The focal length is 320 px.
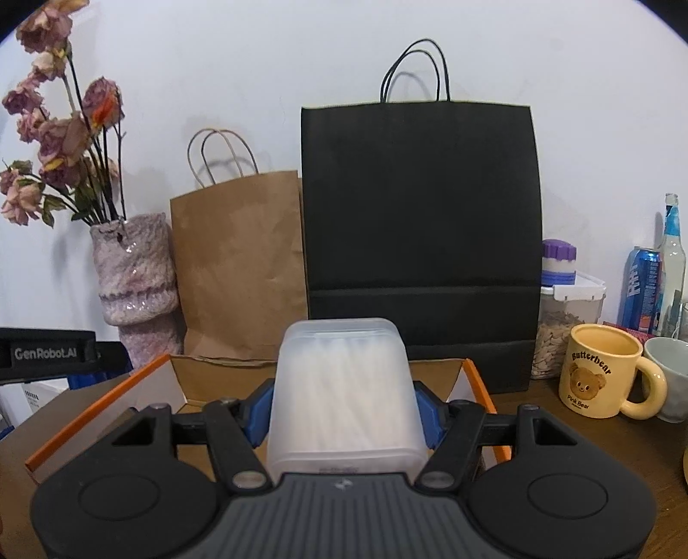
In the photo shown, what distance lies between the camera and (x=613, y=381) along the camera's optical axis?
9.31 inches

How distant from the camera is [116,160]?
16.59 inches

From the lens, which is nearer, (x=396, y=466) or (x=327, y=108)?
(x=396, y=466)

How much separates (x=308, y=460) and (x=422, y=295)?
0.873 feet

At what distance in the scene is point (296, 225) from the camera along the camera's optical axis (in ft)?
1.249

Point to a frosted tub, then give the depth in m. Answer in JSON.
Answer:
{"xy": [342, 387], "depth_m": 0.104}

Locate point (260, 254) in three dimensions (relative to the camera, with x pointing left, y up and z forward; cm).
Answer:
(10.6, 6.9, 38.2)

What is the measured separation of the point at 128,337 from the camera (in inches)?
15.51

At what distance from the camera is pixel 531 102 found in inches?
13.23

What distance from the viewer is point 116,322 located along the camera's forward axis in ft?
1.208

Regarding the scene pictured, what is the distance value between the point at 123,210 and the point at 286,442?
0.453 metres

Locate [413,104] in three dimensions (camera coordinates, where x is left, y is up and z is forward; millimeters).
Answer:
(-71, 214, 276)

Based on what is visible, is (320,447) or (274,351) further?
(274,351)

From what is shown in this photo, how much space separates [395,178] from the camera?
30.0cm

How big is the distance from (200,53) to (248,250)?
14.68 inches

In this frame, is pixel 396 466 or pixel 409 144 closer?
pixel 396 466

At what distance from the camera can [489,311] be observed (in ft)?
1.046

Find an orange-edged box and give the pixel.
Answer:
(99,398)

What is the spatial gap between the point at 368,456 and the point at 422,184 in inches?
11.04
